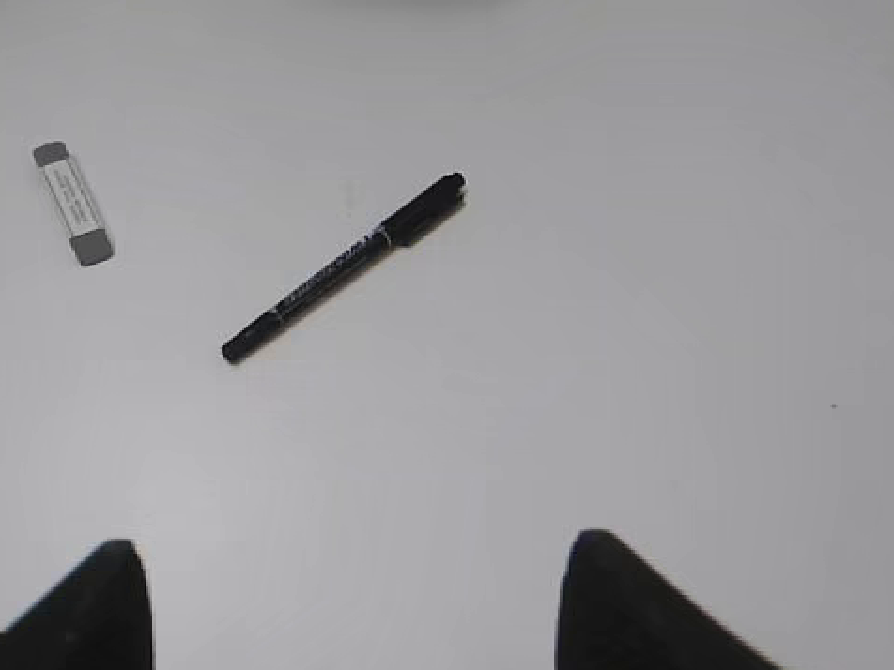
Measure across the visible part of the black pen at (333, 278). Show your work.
Real size ≈ 13.5 cm
Edges: (225, 359), (464, 182)
Size in the image = √((464 − 225)² + (359 − 182)²) = 297 px
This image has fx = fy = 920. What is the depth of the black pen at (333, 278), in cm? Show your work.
Distance = focal length × real size ÷ size in the image = 920 × 13.5 ÷ 297 = 41.8 cm
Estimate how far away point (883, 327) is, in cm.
39.0
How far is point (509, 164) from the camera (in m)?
0.43
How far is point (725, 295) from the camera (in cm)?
39.7
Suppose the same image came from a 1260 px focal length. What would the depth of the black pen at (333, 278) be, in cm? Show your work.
Distance = focal length × real size ÷ size in the image = 1260 × 13.5 ÷ 297 = 57.3 cm
